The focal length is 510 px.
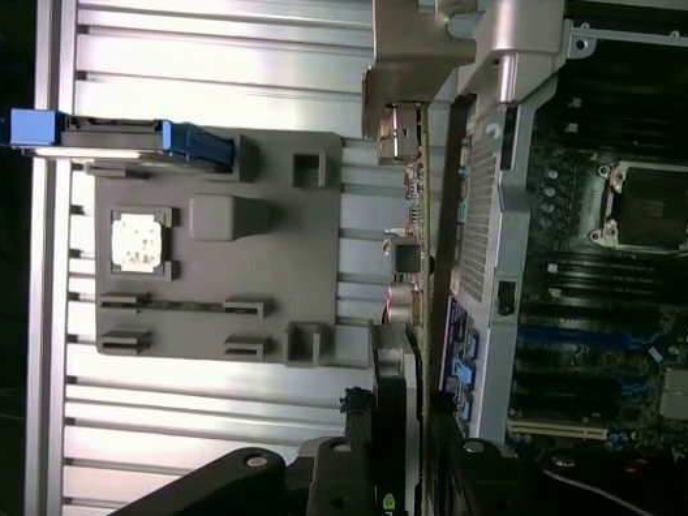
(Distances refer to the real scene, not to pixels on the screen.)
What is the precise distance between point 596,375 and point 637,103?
23.5cm

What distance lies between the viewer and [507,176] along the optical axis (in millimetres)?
298

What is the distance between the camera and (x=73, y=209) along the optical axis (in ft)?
1.576

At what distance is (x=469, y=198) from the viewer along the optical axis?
1.277 ft

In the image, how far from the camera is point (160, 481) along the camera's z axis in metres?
0.497

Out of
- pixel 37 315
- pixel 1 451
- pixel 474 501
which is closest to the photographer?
pixel 474 501

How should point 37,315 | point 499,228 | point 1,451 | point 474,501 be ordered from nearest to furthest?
point 474,501, point 499,228, point 37,315, point 1,451

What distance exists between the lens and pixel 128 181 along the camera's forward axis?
464mm

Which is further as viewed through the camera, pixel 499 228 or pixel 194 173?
pixel 194 173

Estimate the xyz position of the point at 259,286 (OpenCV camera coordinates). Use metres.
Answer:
(-0.075, 0.025, 0.466)

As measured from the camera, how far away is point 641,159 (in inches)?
16.45

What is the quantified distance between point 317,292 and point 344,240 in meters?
0.053

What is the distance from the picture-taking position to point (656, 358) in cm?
43.3

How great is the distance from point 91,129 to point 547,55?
10.56 inches

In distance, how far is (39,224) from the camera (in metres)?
0.479

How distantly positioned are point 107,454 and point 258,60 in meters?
0.394

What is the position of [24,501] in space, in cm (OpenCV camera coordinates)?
(-31.0, 23.6, 51.0)

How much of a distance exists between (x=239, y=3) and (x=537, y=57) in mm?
284

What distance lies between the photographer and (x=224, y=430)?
48.7 cm

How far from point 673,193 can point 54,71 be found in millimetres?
552

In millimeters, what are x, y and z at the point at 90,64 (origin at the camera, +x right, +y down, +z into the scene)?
(-226, -173, 466)

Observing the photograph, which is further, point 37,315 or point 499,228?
point 37,315
